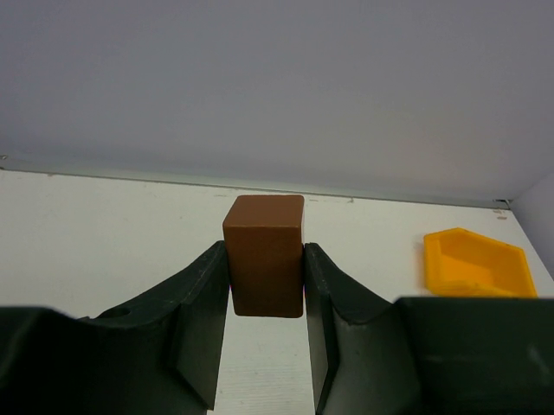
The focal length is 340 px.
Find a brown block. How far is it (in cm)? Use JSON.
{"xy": [264, 246], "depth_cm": 12.7}
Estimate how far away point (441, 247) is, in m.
0.678
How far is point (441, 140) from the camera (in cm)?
66.9
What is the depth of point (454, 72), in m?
0.542
